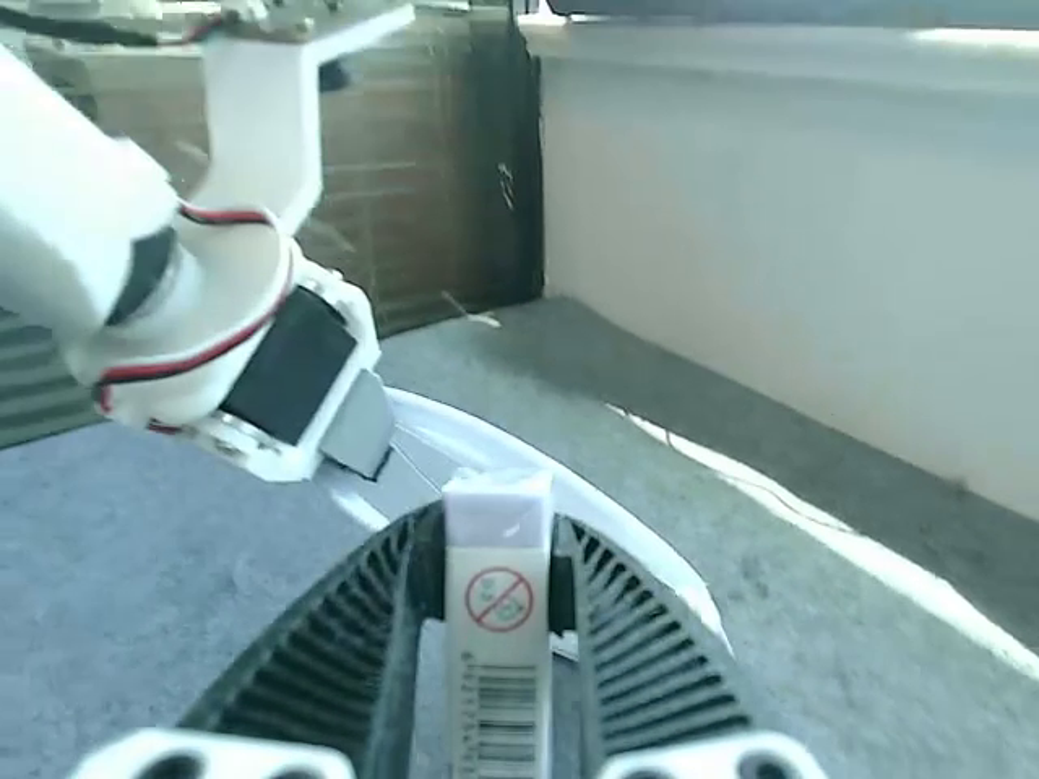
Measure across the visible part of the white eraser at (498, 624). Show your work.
Physical span: about 1.7 cm
Edges: (445, 624), (549, 624)
Apparent span = 549 - 445 = 104 px
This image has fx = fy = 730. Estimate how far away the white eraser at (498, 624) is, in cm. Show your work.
Distance = focal length * physical span / apparent span = 730 * 1.7 / 104 = 11.9 cm
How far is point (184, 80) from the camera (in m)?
0.573
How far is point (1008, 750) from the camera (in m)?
0.312
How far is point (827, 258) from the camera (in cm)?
50.0
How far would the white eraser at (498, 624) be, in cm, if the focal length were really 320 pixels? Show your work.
Distance = focal length * physical span / apparent span = 320 * 1.7 / 104 = 5.2 cm
